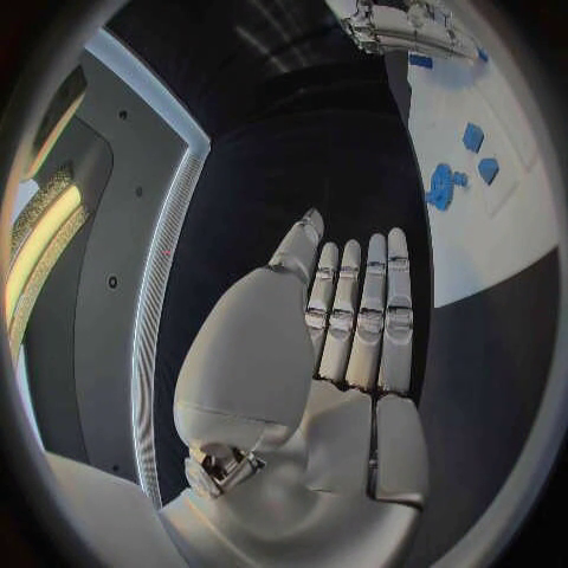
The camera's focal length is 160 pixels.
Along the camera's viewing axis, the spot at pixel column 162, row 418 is 88.9 cm out.
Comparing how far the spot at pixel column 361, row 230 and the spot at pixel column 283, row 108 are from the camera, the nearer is the spot at pixel column 361, row 230.
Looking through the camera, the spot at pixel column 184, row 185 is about 127.2 cm away.
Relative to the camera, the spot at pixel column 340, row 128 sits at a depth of 76.5 cm.
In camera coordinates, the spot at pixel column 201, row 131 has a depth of 133.2 cm.
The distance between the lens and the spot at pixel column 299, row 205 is 75.5 cm.
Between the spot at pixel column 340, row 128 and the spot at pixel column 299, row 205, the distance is 50.8 cm.
